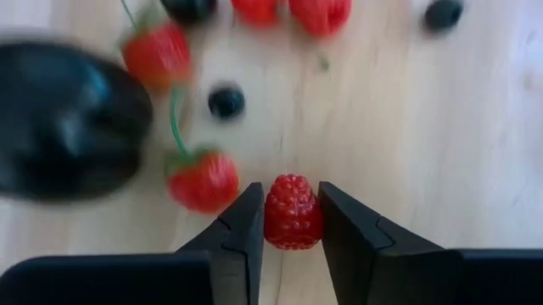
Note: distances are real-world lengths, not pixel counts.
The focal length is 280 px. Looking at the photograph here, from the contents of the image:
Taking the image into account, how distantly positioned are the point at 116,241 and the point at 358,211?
97 mm

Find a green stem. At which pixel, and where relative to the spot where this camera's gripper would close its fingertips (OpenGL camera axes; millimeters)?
(176, 124), offset (-51, 30, -10)

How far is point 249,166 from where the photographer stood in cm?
11.7

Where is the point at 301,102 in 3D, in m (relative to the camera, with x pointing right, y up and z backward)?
(0.014, 0.021, -0.120)

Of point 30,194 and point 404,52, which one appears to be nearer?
point 30,194

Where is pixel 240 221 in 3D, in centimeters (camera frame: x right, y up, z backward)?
(-0.8, -1.9, -7.4)

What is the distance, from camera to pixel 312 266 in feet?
0.368

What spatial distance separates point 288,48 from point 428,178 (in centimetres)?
8.2

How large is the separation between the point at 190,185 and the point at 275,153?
0.037 metres

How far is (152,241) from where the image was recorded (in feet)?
0.374

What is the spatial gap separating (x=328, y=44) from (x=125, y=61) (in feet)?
0.279

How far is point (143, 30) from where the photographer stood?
0.107 metres

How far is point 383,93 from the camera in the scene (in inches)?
4.72

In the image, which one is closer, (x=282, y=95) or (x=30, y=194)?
(x=30, y=194)

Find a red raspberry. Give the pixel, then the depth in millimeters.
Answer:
(292, 211), 96 millimeters

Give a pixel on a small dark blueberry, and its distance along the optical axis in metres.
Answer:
(226, 101), 0.113 metres

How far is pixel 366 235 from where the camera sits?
2.66 inches

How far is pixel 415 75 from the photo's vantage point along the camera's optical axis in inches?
4.75

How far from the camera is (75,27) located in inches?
4.92
